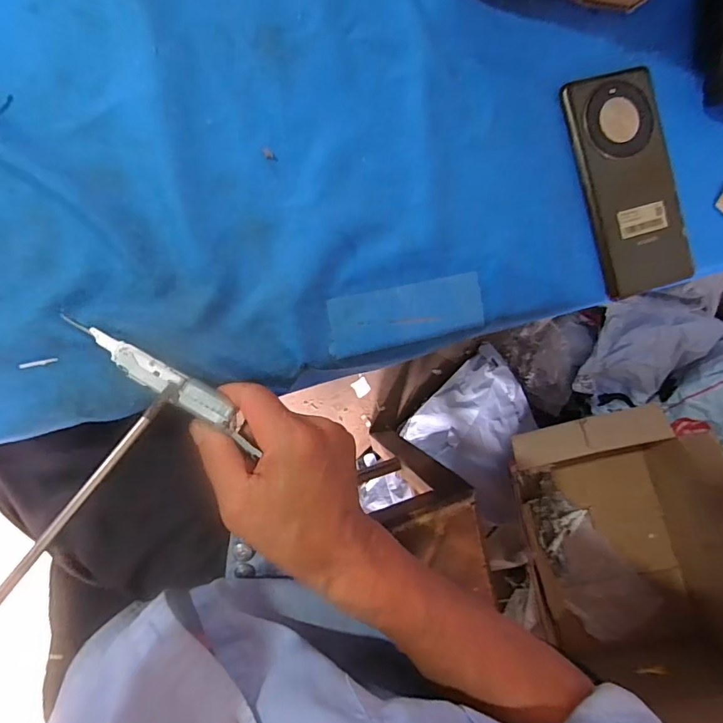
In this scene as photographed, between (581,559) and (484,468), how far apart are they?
0.258 meters

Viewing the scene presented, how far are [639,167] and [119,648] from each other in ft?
1.677

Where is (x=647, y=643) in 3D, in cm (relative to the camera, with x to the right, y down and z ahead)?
(54.6, 53.9, 88.7)

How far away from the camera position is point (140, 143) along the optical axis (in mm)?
300

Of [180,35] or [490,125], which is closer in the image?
[180,35]

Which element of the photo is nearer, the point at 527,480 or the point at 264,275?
the point at 264,275

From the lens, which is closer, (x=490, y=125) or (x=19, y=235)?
(x=19, y=235)

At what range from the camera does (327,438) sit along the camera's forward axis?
0.282 meters

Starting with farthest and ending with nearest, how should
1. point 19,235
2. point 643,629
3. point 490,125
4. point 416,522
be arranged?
point 643,629 → point 416,522 → point 490,125 → point 19,235

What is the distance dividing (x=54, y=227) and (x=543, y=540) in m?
0.984

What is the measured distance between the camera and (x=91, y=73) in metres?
0.295

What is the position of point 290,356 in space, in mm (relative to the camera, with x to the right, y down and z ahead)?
(-49, -4, 319)

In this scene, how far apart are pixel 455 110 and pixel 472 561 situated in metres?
0.499

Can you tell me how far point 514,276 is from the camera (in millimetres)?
343

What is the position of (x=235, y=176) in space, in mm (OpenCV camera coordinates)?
(-84, -123, 310)

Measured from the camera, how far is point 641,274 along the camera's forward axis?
356 millimetres

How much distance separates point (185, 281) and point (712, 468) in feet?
2.676

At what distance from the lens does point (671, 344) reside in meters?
0.825

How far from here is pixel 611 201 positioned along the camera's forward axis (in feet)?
1.144

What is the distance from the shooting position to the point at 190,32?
0.989 ft

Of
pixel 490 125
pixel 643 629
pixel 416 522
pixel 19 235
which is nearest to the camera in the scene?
pixel 19 235

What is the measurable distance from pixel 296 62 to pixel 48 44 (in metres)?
0.154

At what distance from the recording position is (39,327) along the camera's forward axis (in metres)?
0.291
